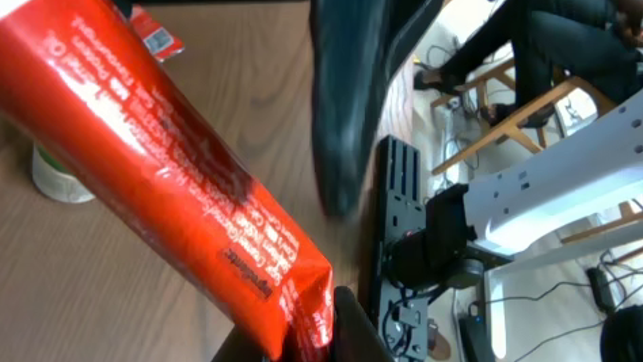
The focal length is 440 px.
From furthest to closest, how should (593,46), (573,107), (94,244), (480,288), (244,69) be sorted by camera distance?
(573,107), (480,288), (593,46), (244,69), (94,244)

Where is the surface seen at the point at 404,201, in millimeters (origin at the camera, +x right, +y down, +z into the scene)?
(112, 27, 611)

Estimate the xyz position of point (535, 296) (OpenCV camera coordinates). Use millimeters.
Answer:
(998, 538, 2148)

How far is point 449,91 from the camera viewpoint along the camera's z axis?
2.375 meters

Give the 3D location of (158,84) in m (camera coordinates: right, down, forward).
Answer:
(-0.024, -0.014, 0.062)

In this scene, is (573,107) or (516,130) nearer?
(516,130)

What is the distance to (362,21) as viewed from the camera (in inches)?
2.53

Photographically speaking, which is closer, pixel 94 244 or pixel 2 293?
pixel 2 293

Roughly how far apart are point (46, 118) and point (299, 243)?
0.044 metres

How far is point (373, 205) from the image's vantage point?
60.4 centimetres

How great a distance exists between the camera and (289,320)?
0.074 m

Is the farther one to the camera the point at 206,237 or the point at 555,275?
the point at 555,275

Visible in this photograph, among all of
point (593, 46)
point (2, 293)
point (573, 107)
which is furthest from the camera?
point (573, 107)

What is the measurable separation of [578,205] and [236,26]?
18.59 inches

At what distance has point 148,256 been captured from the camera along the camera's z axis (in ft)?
1.342

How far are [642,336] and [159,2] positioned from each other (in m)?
1.383

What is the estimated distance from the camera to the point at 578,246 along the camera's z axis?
1.971m

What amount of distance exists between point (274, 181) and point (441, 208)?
194 mm

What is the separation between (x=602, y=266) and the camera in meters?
2.484

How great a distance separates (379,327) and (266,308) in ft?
1.490

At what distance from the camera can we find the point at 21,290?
0.341 metres

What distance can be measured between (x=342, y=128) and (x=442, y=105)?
8.198ft

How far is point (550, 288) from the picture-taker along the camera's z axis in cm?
224.4
